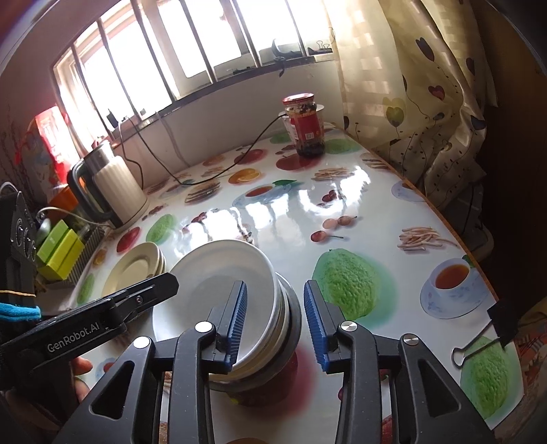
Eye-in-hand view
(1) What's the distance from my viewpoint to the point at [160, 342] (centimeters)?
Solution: 6.9cm or so.
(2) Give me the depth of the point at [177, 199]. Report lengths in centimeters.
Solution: Looks like 48.9cm.
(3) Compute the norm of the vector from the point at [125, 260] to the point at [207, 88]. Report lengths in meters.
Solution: I get 0.518m.
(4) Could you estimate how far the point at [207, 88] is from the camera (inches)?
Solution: Roughly 19.5in.
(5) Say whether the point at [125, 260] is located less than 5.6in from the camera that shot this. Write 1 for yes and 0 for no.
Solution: 0
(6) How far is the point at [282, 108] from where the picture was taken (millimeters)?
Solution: 560mm, roughly.
